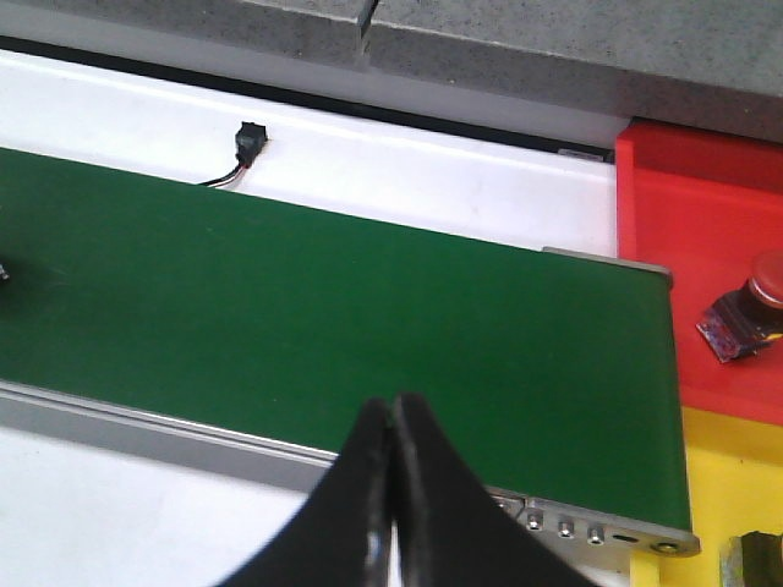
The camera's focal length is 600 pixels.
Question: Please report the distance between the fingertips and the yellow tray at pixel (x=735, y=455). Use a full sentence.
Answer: From the end effector fingertips to the yellow tray at pixel (x=735, y=455) it is 331 millimetres.

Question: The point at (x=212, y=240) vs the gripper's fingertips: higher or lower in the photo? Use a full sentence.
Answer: In the photo, the point at (x=212, y=240) appears higher than the gripper's fingertips.

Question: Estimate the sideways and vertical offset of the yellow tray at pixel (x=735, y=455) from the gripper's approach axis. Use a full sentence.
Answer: The sideways and vertical offset from the gripper's axis to the yellow tray at pixel (x=735, y=455) is 204 millimetres to the right and 156 millimetres down.

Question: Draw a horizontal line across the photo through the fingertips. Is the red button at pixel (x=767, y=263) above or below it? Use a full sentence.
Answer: In the photo, the red button at pixel (x=767, y=263) is above the fingertips.

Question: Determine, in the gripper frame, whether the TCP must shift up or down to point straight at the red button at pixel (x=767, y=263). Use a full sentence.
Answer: To aim directly at the red button at pixel (x=767, y=263), the end effector must shift, in its own frame, down.

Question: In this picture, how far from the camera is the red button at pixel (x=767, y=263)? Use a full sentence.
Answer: The scene depth at the red button at pixel (x=767, y=263) is 361 millimetres.

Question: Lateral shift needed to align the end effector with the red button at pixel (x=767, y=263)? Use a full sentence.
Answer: Centering the tool tip on the red button at pixel (x=767, y=263) calls for a sideways translation of 221 millimetres to the right.

